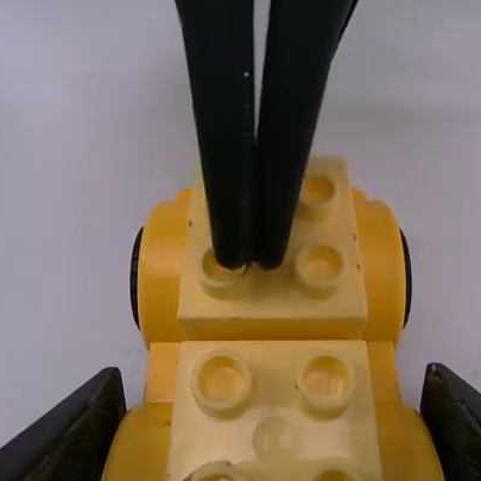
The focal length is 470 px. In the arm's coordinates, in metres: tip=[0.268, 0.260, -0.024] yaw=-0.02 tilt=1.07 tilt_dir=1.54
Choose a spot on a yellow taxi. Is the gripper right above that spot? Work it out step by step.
Yellow taxi: pixel (271, 288)
Going straight down, the gripper lands at: (275, 393)
Error right in the image ≈ -0.001 m
Error up in the image ≈ 0.011 m
Image right, in the arm's axes = (cos(yaw), sin(yaw)) = (cos(-0.02), sin(-0.02)) = (1.000, -0.020)
Image up, in the arm's axes = (-sin(yaw), cos(yaw)) = (0.020, 1.000)
Move = error right × image right + error up × image up = -0.001 × (1.000, -0.020) + 0.011 × (0.020, 1.000) = (-0.001, 0.011) m
New position = tip + move = (0.268, 0.260) + (-0.001, 0.011) = (0.267, 0.271) m
Length of the move = √((-0.001)² + 0.011²) = 0.011 m
Lined up (within 0.02 m)? 0.011 < 0.02, so yes
